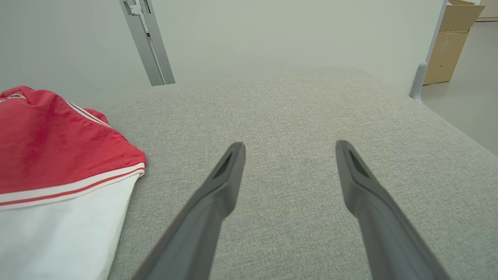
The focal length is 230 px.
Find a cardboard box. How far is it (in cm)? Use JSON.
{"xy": [462, 13], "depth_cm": 122.6}
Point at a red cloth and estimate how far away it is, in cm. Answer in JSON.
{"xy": [60, 154], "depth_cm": 22.4}
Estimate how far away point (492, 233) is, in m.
0.194
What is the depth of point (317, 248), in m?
0.185
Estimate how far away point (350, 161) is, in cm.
9.4
